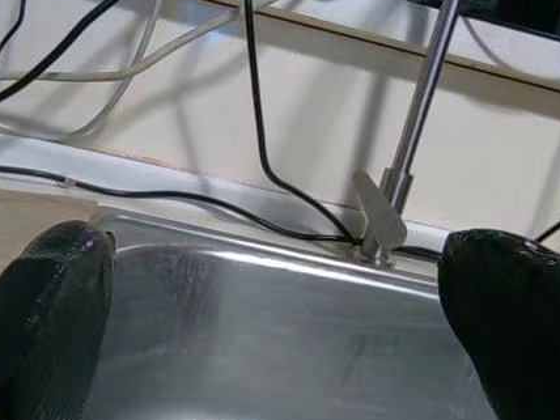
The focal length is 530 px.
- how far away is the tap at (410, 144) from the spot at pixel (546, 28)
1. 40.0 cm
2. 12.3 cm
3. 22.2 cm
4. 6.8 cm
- 3
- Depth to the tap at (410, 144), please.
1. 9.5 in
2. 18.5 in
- 2
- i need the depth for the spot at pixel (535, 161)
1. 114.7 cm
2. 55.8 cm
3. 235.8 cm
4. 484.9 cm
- 2
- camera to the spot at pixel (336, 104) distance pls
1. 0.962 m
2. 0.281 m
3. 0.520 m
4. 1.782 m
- 3
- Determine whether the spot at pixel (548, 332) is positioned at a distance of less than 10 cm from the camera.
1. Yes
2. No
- 1
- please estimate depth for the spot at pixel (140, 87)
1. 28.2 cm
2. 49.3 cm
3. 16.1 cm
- 2
